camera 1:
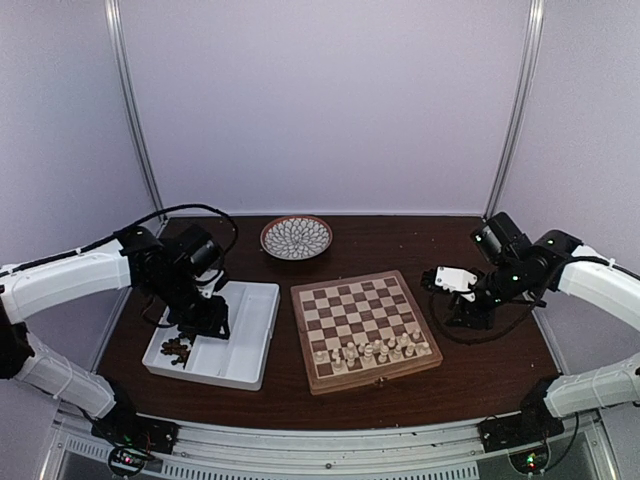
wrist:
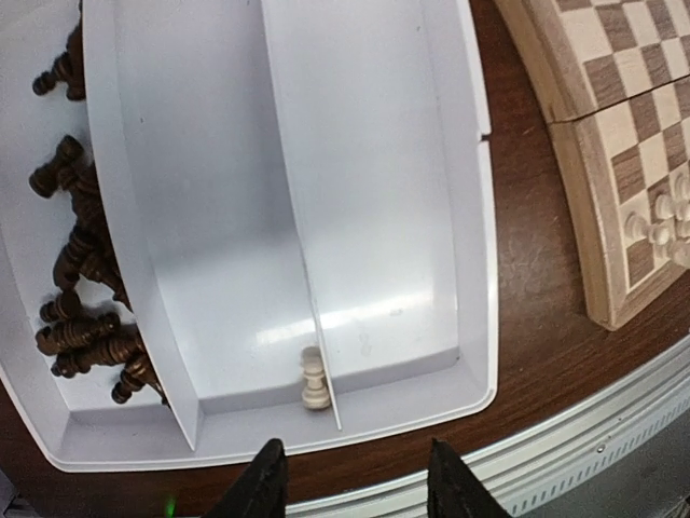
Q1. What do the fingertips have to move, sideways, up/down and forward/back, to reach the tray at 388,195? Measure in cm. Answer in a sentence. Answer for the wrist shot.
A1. The fingertips need to go 1.4 centimeters to the right, 4.8 centimeters up and 11.2 centimeters forward.

